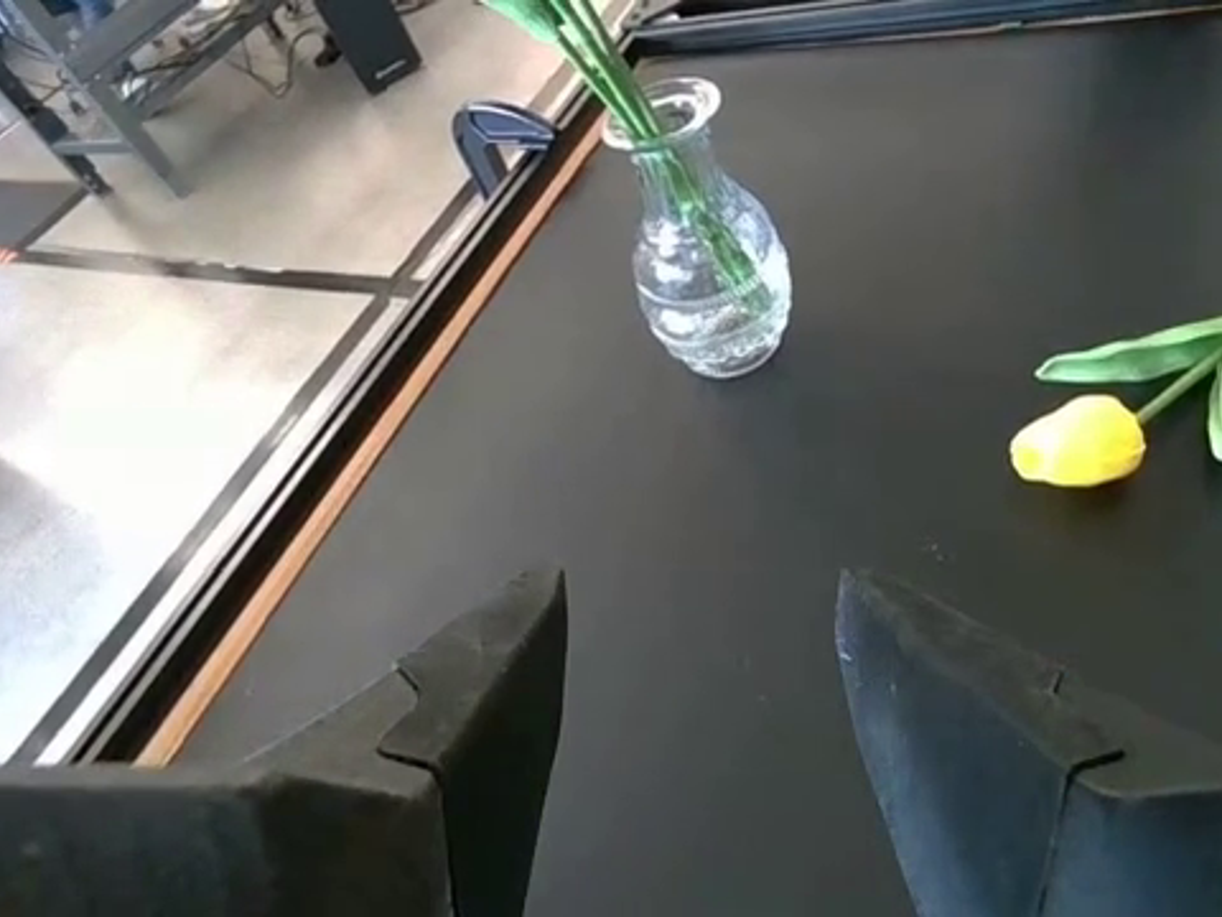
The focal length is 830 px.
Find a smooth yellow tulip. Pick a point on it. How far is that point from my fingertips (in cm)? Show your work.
Where the fingertips would meet: pixel (713, 609), depth ~ 11.0 cm
Smooth yellow tulip: pixel (1080, 447), depth ~ 30.4 cm
Ahead = object depth - fingertip depth = 30.4 - 11.0 = 19.4 cm
Right of the fingertips ~ 15.4 cm
Down from the fingertips ~ -2.6 cm
Total distance = sqrt(ahead**2 + right**2 + down**2) = sqrt(19.4**2 + 15.4**2 + (-2.6)**2) = 24.9 cm
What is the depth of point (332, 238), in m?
2.55
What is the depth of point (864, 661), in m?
0.10
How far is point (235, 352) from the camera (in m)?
2.32
